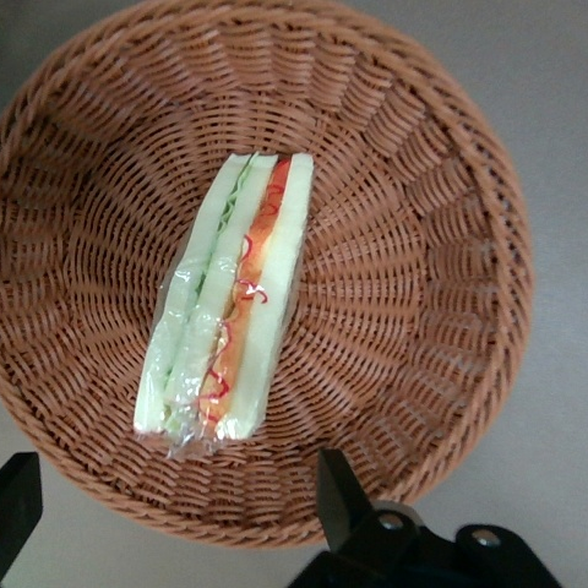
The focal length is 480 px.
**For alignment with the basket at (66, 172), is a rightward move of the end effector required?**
No

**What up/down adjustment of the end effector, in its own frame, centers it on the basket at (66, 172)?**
Up by 0.106 m

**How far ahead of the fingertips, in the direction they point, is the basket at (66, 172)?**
0.125 m

